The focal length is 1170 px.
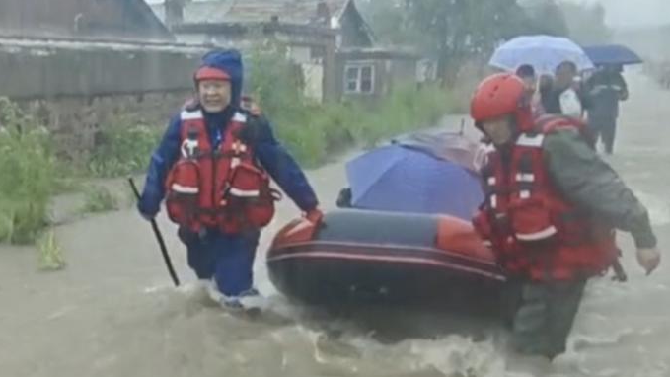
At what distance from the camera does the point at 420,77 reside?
43.6 meters

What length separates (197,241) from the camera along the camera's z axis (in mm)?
6096

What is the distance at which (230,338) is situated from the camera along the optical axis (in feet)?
20.0

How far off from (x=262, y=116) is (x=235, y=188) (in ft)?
1.40

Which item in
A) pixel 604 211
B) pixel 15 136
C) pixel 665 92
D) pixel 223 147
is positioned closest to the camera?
pixel 604 211

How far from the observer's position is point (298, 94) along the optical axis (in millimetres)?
20208

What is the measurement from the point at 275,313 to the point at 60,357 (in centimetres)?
116

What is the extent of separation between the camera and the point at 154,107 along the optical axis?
16.8 meters

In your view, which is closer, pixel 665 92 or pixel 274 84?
pixel 274 84

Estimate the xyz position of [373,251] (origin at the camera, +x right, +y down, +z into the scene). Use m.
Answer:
(0.19, 0.32, 5.90)

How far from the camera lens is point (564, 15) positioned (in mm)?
56869

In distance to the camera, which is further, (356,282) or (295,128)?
(295,128)

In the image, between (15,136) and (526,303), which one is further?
(15,136)

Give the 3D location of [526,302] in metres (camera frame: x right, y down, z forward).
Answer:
(0.87, 0.52, 5.32)

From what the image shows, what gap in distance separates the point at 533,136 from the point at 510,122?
114mm

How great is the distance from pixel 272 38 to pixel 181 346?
52.2 feet

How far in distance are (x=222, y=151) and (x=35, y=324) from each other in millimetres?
1937

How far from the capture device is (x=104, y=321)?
689cm

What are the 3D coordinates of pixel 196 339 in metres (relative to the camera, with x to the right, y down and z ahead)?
(-0.73, 0.79, 6.13)

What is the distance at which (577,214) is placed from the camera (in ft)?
16.7

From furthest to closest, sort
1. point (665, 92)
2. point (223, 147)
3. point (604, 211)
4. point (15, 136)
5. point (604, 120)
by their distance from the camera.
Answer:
point (665, 92) > point (604, 120) > point (15, 136) > point (223, 147) > point (604, 211)

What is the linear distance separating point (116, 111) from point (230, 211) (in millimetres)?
10032

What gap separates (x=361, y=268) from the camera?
5.92 meters
